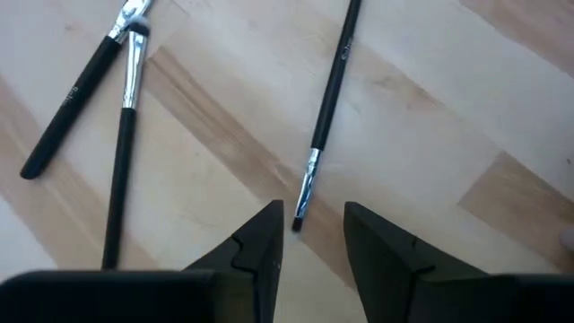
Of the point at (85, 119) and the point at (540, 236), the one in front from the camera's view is the point at (540, 236).
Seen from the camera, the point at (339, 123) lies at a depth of one hundred thirty-four millimetres.
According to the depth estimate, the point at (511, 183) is one hundred twenty-one millimetres from the camera.
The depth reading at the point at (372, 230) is seventy-eight millimetres.
